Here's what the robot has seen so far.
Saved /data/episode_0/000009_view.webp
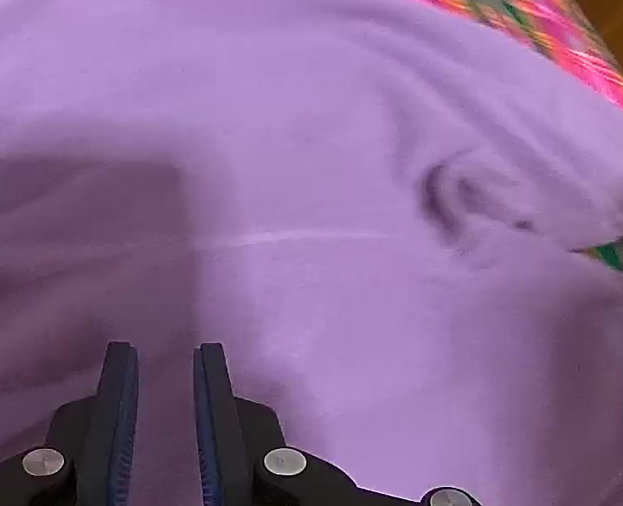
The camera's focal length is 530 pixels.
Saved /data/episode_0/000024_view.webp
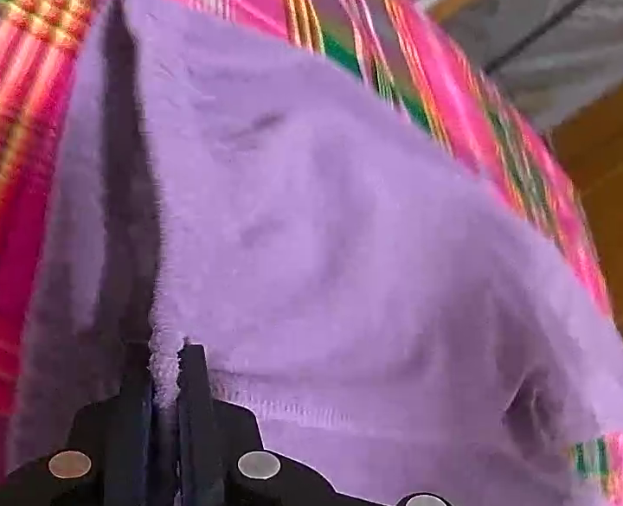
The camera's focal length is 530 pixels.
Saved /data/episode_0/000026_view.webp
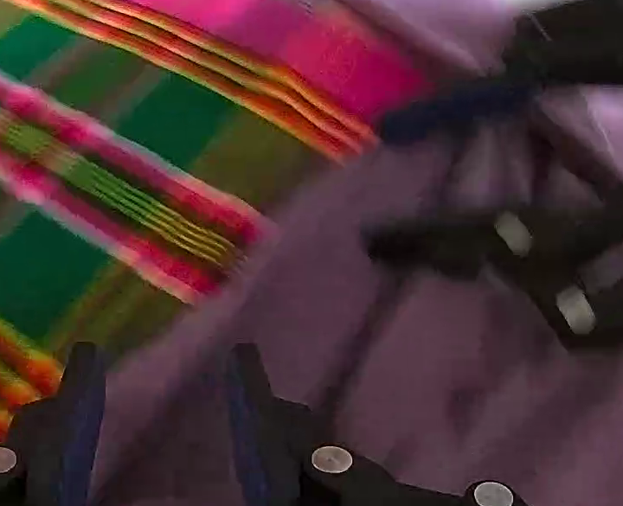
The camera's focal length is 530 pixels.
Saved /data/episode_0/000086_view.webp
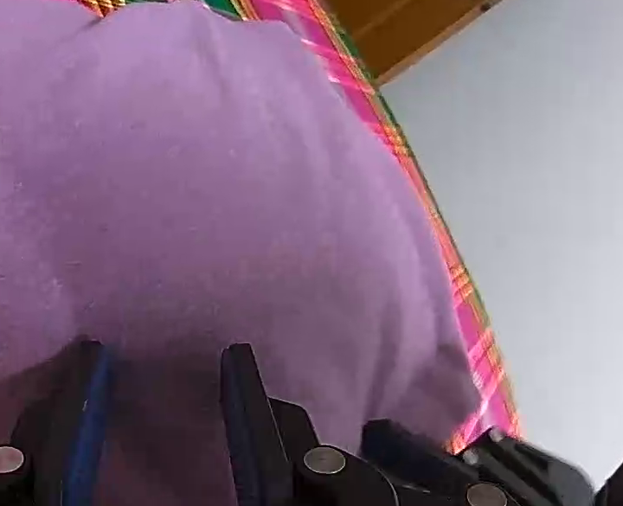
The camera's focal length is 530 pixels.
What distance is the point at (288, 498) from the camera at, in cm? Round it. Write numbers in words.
eight centimetres
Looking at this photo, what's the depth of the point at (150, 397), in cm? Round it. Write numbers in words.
twelve centimetres
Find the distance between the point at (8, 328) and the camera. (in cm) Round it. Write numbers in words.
ten centimetres
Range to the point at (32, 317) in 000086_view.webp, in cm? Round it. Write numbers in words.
ten centimetres
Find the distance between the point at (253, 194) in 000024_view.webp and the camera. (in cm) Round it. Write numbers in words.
eighteen centimetres
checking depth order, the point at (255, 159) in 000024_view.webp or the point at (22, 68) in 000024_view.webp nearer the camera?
the point at (22, 68) in 000024_view.webp
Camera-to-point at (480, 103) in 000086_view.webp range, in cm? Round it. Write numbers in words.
one hundred thirty-four centimetres
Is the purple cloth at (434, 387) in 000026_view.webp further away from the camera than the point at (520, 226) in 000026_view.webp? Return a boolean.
true
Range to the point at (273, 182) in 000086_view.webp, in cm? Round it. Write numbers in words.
sixteen centimetres
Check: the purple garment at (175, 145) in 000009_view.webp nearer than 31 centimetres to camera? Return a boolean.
true
